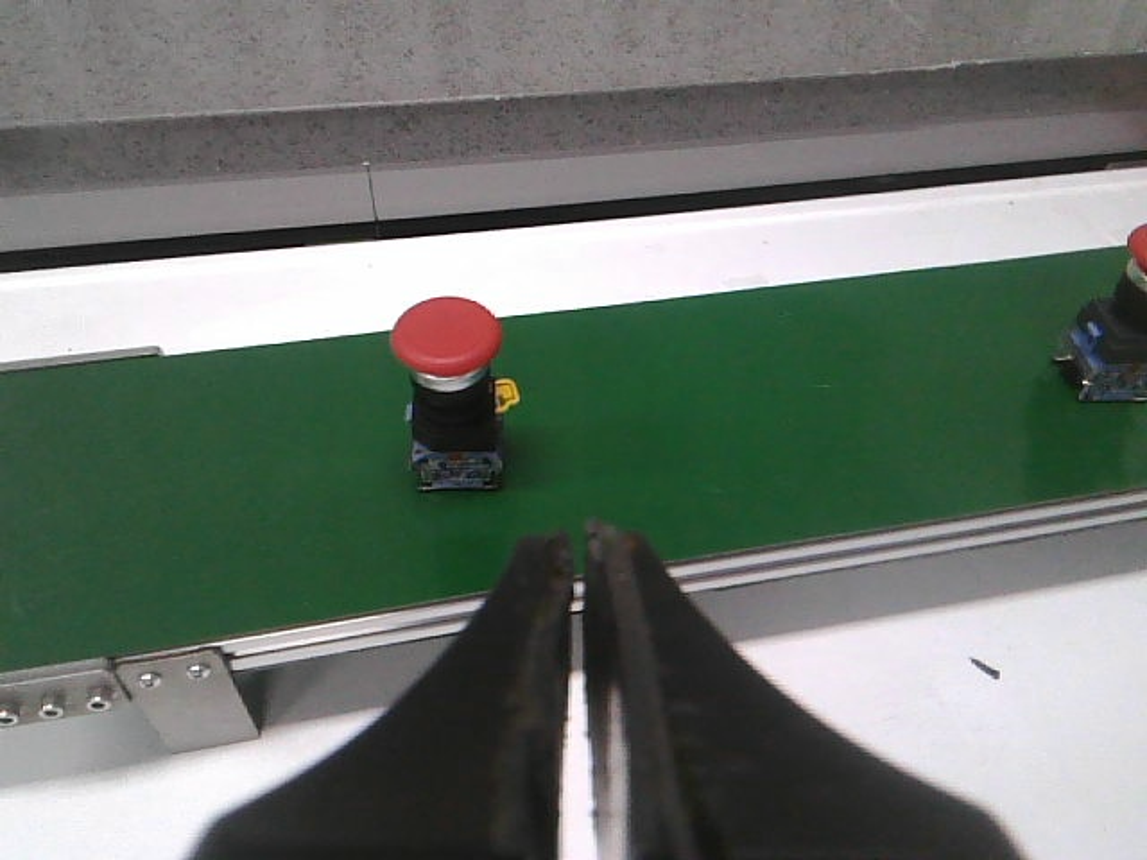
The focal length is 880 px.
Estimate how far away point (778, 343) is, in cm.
41.4
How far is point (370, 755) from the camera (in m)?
0.067
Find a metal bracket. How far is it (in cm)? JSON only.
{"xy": [85, 688], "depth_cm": 29.5}
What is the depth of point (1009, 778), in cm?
34.2
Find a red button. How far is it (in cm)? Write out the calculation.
Location: (448, 335)
Edges: (391, 336), (500, 336)
Span in the image = 500 - 391 = 109 px
True span ~ 3.7 cm
Depth = focal length * true span / span in the image = 880 * 3.7 / 109 = 29.9 cm
